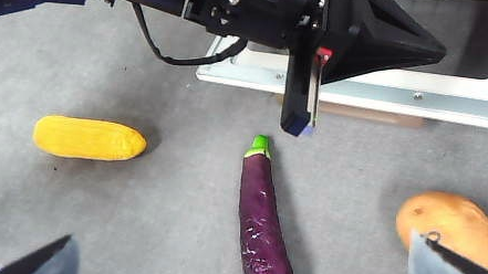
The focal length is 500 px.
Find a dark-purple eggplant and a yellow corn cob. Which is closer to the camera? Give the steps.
Dark-purple eggplant: pixel (263, 231), depth ~ 41.4 cm
Yellow corn cob: pixel (89, 137), depth ~ 50.7 cm
Comparison: 41.4 < 50.7
Answer: dark-purple eggplant
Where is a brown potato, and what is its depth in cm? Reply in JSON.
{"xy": [452, 231], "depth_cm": 35.4}
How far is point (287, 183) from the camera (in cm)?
46.6
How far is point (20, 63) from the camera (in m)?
0.642
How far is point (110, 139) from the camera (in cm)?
50.1
